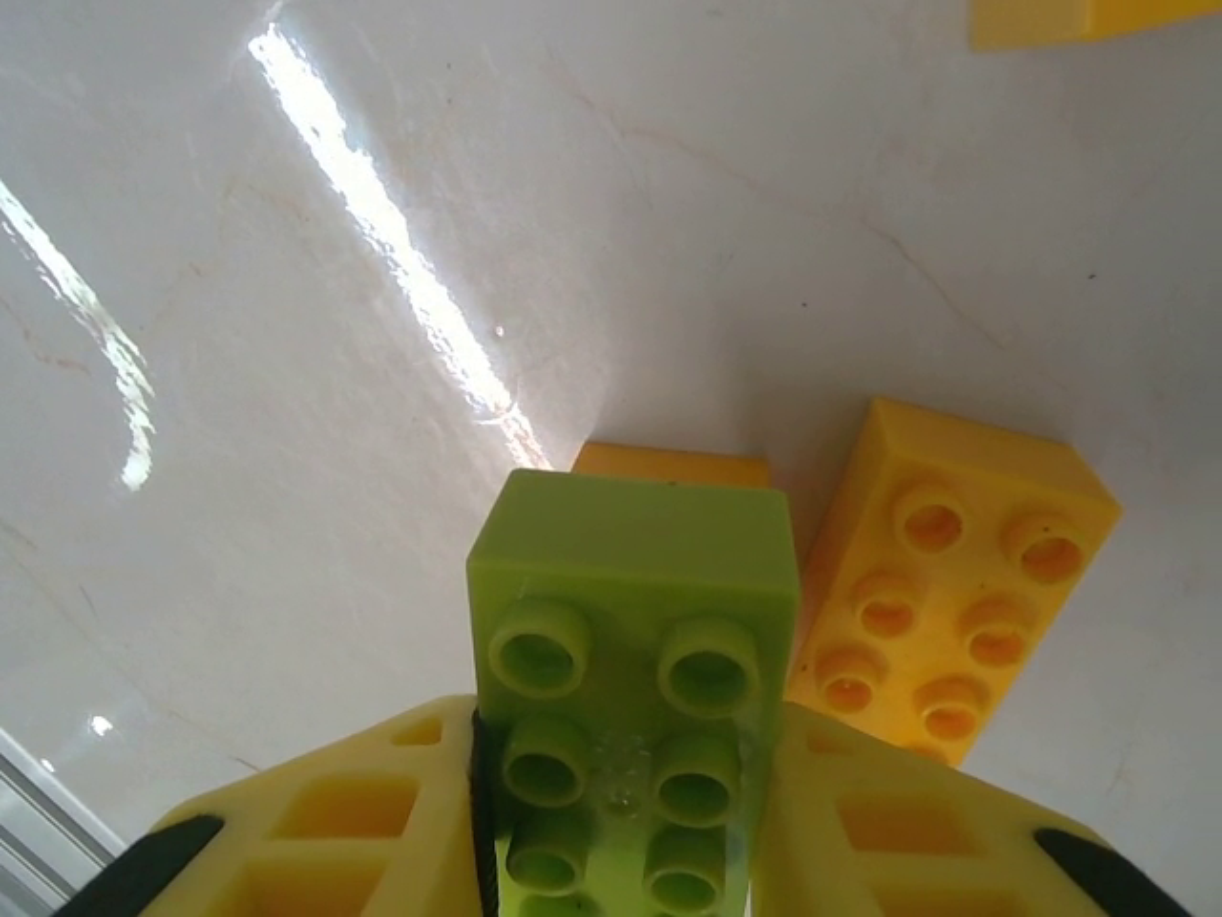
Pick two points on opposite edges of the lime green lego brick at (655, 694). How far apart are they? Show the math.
Physical size ~ 3.1 cm
Edges: (480, 694), (779, 694)
Size in the image = 779 - 480 = 299 px
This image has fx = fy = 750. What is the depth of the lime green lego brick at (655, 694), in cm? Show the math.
Distance = focal length * physical size / size in the image = 750 * 3.1 / 299 = 7.8 cm
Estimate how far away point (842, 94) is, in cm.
9.8
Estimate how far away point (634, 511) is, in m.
0.083
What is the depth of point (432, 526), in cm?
14.4
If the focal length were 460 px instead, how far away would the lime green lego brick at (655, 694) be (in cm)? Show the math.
Distance = focal length * physical size / size in the image = 460 * 3.1 / 299 = 4.8 cm
